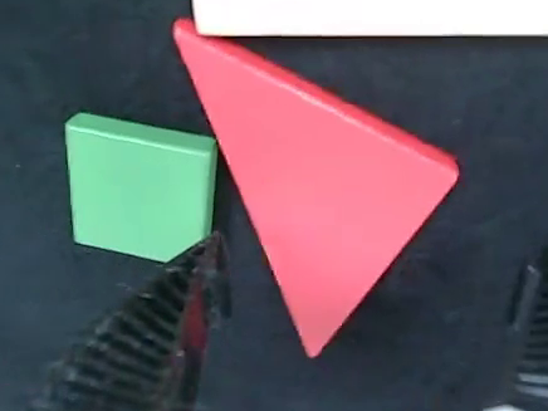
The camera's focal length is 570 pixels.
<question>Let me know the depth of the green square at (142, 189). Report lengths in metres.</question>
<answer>0.141m.</answer>
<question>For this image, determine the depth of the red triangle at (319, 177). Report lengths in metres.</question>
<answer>0.136m.</answer>
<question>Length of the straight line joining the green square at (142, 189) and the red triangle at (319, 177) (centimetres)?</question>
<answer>4.4cm.</answer>
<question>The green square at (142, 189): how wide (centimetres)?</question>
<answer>3.7cm.</answer>
